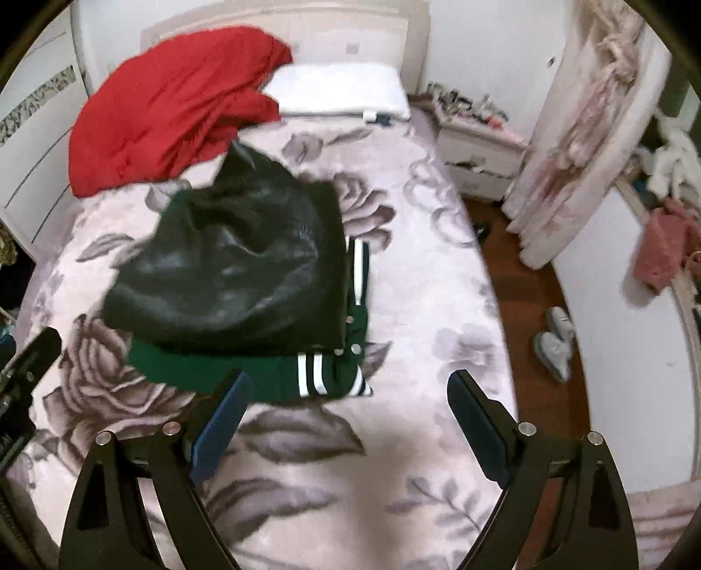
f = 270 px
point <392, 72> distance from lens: 1021 mm
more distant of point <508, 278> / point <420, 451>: Point <508, 278>
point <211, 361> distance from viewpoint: 367 mm
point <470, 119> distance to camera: 1142 mm
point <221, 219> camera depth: 357 mm
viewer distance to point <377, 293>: 582 mm
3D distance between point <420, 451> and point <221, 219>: 512 mm
